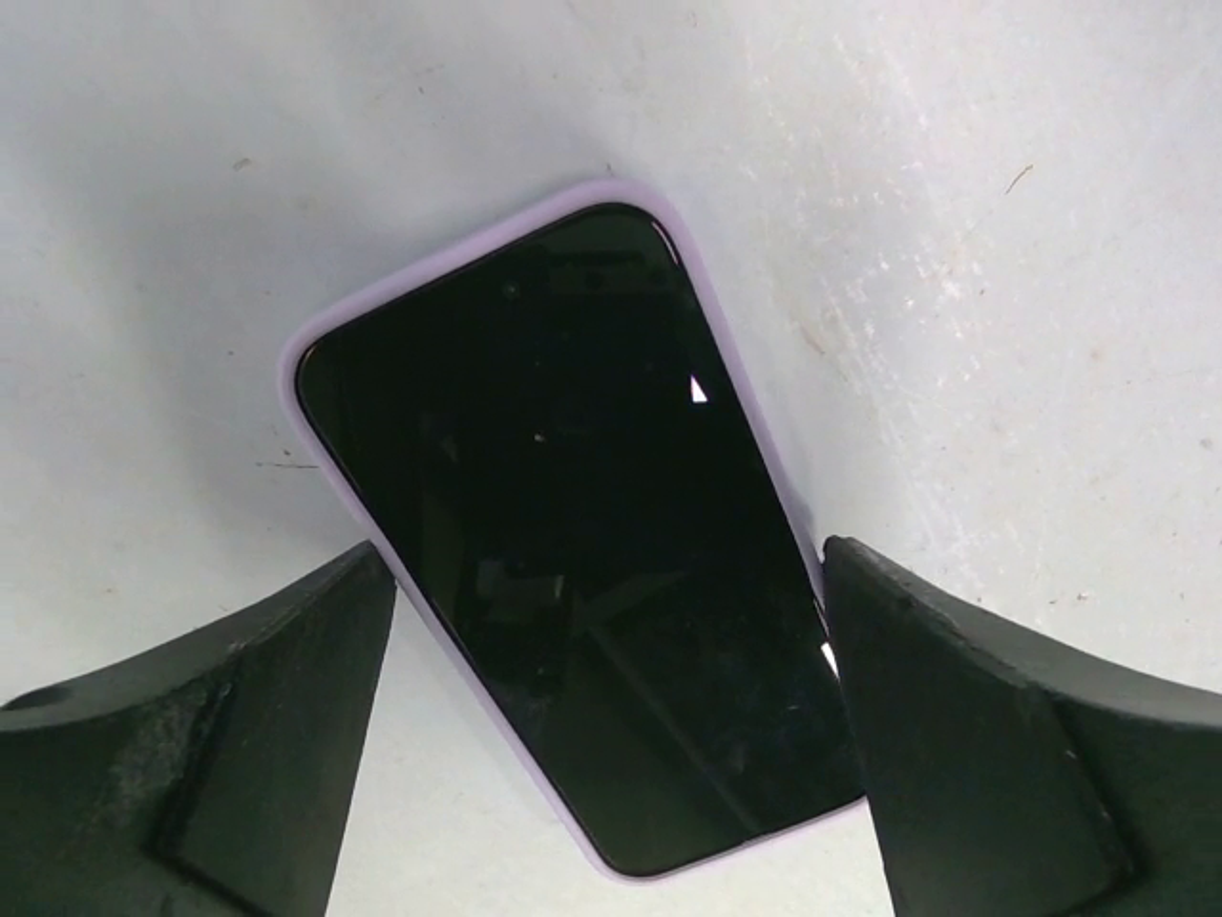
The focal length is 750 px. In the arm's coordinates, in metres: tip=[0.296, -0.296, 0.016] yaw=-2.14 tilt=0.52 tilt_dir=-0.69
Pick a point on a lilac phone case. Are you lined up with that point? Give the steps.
Lilac phone case: at (562, 205)
Going straight down, the gripper lands at: (608, 553)
Offset right in the picture ≈ -0.008 m
Offset up in the picture ≈ 0.066 m
Picture right, in the arm's axes = (cos(yaw), sin(yaw)) = (cos(-2.14), sin(-2.14)) = (-0.539, -0.842)
Picture up, in the arm's axes = (-sin(yaw), cos(yaw)) = (0.842, -0.539)
Move = offset right · picture right + offset up · picture up = -0.008 · (-0.539, -0.842) + 0.066 · (0.842, -0.539) = (0.060, -0.029) m
New position = tip + move = (0.296, -0.296) + (0.060, -0.029) = (0.356, -0.325) m
Distance to move = √(0.060² + (-0.029)²) = 0.067 m
Lined up (within 0.02 m)? 0.067 ≥ 0.02, so no
